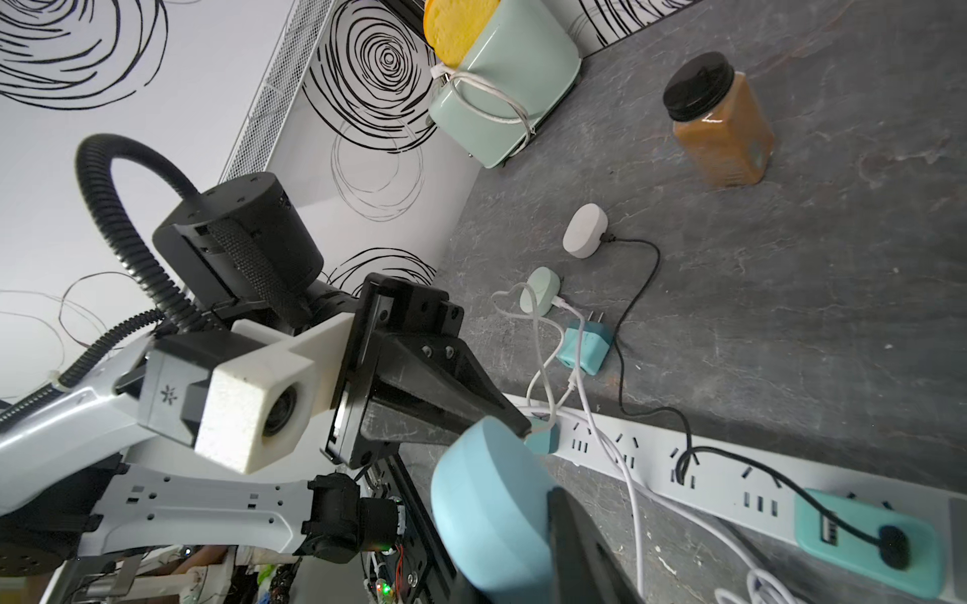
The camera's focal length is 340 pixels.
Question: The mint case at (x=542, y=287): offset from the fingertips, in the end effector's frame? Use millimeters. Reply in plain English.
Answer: Using the gripper's own axes, the move from the fingertips to the mint case at (x=542, y=287) is 71 mm to the right, 90 mm down and 326 mm forward.

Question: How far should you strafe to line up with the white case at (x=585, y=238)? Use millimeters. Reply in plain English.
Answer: For the white case at (x=585, y=238): 126 mm to the right.

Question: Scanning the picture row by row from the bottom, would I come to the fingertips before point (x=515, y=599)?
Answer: No.

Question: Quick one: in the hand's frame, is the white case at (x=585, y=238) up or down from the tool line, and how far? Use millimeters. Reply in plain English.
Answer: The gripper's vertical error to the white case at (x=585, y=238), expressed in its own frame, is 38 mm down.

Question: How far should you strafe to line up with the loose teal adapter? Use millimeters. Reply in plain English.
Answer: For the loose teal adapter: 110 mm to the right.

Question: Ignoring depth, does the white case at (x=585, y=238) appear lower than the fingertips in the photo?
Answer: No.

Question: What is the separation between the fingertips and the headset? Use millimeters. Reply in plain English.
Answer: approx 25 mm

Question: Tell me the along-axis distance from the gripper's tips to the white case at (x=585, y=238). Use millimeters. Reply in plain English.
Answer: Approx. 353 mm.

